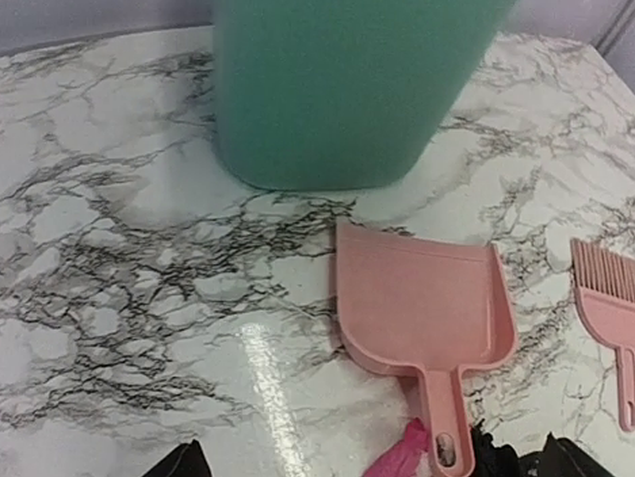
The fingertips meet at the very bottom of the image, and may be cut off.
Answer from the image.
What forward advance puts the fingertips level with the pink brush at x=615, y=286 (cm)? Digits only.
29.6

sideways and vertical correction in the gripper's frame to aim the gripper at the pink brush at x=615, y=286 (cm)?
right 24.8 / down 13.5

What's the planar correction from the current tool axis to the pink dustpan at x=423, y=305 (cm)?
right 4.0 / down 11.0

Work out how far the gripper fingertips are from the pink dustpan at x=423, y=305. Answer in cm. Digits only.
26.2

